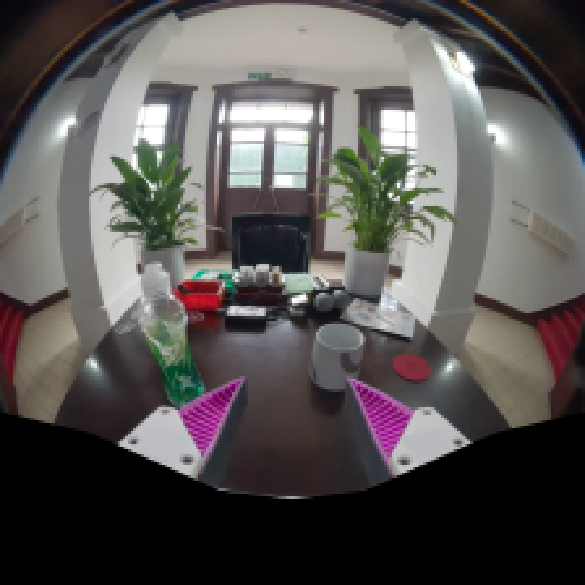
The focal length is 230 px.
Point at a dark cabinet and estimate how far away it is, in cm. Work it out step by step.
Location: (267, 241)
Edges: (233, 242), (309, 242)
Apparent size = 309 - 233 = 76 px
Physical size: about 40.8 cm
Distance = focal length * physical size / apparent size = 230 * 40.8 / 76 = 123.5 cm
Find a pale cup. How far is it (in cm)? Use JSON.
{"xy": [338, 353], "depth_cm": 34.7}
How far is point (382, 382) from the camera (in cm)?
39.4
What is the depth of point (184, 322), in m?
0.287
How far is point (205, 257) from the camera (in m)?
3.594
